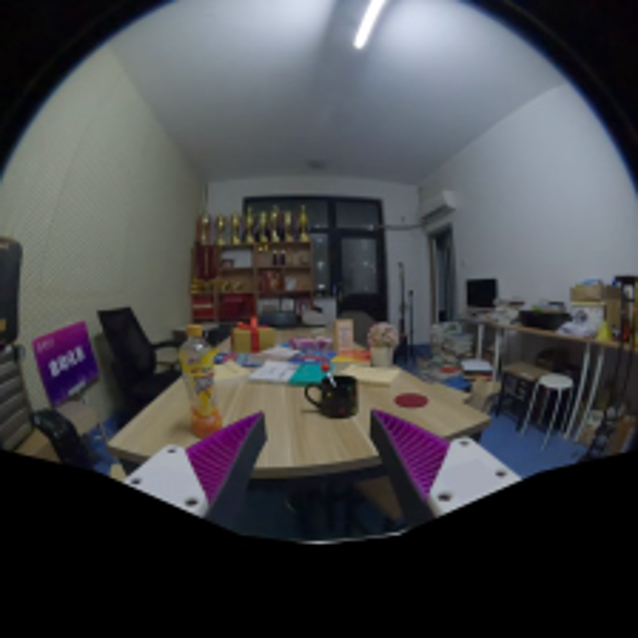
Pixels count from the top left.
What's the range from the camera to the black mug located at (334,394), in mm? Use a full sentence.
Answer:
From the lens, the black mug located at (334,394) is about 521 millimetres away.
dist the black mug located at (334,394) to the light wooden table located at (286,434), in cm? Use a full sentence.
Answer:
Between the black mug located at (334,394) and the light wooden table located at (286,434), the distance is 13.5 centimetres.
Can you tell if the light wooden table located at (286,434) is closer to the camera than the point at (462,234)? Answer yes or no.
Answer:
Yes.
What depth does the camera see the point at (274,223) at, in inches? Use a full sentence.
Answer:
Along the camera's viewing axis, the point at (274,223) is 135.2 inches out.
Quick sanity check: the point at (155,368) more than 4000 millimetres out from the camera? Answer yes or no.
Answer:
No.
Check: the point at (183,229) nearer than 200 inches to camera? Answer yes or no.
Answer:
Yes.
